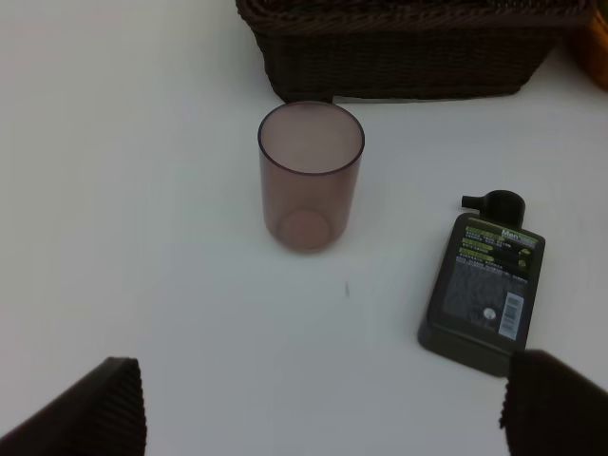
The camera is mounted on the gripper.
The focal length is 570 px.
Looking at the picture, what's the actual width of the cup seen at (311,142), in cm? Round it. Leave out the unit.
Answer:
6
